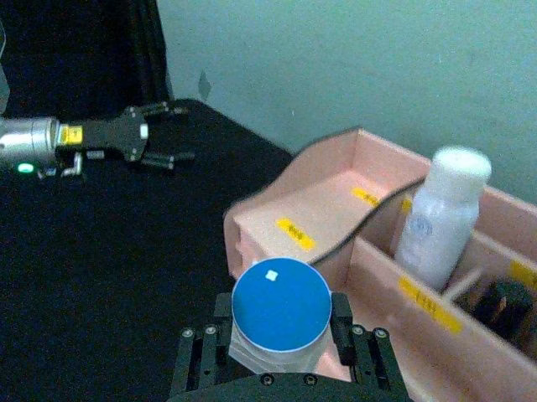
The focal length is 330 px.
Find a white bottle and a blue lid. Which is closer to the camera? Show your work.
White bottle: at (440, 221), depth ≈ 22.5 cm
Blue lid: at (280, 297), depth ≈ 15.3 cm
Compare the depths: 15.3 < 22.5
Closer to the camera: blue lid
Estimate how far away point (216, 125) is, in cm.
74.4
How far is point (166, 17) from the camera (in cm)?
85.5
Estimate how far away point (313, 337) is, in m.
0.14
